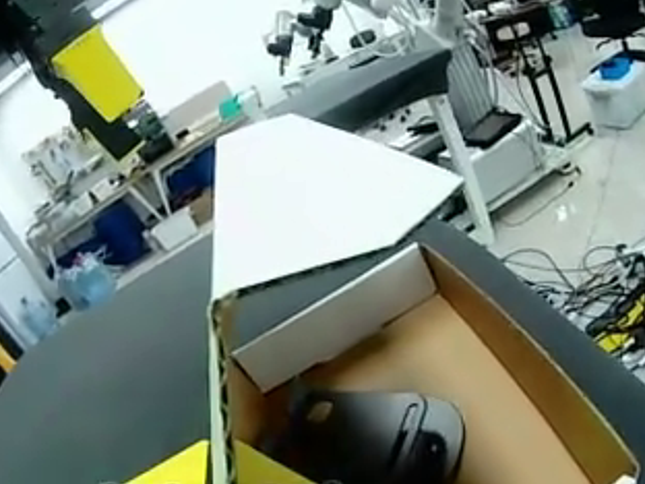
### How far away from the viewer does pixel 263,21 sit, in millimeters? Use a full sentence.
Pixel 263,21 sits 4372 millimeters from the camera.

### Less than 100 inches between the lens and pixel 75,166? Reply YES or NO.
NO.

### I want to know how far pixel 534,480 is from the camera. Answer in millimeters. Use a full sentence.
The depth of pixel 534,480 is 143 millimeters.

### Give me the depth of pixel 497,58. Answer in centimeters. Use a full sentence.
The z-distance from the camera to pixel 497,58 is 388.7 centimeters.

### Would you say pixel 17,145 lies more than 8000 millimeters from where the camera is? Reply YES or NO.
NO.

